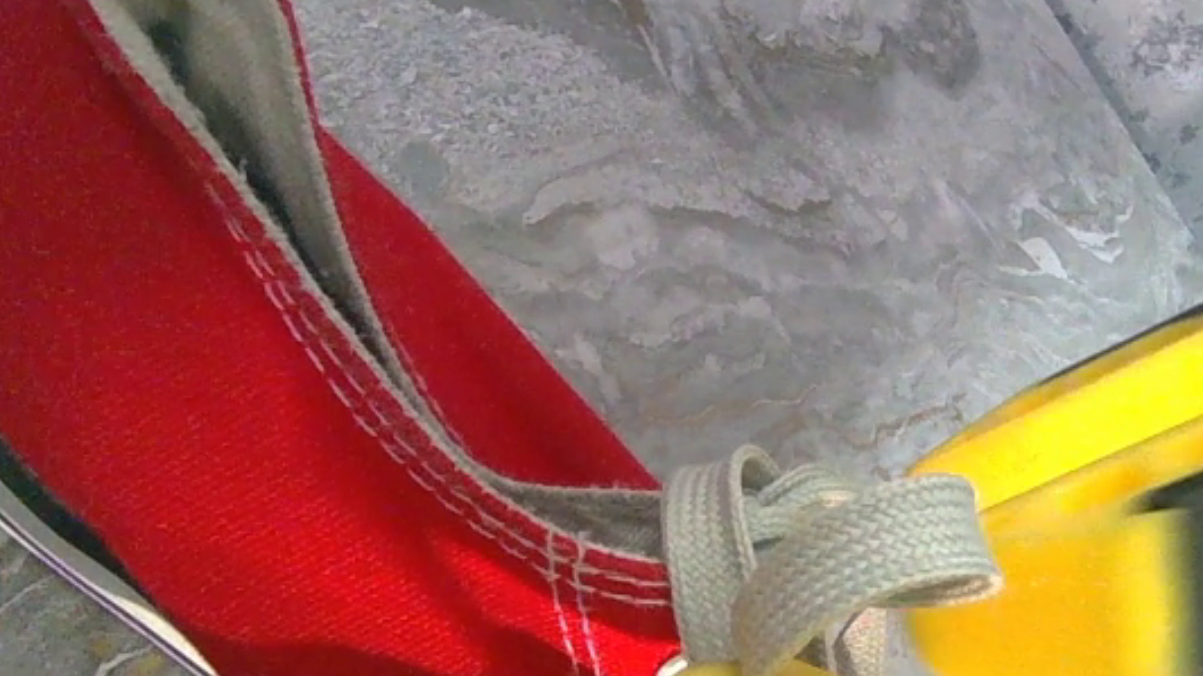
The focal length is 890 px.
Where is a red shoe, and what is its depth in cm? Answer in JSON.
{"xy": [256, 378], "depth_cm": 9.0}
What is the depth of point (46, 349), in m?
0.09
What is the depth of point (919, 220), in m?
0.32
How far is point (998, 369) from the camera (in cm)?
31.5
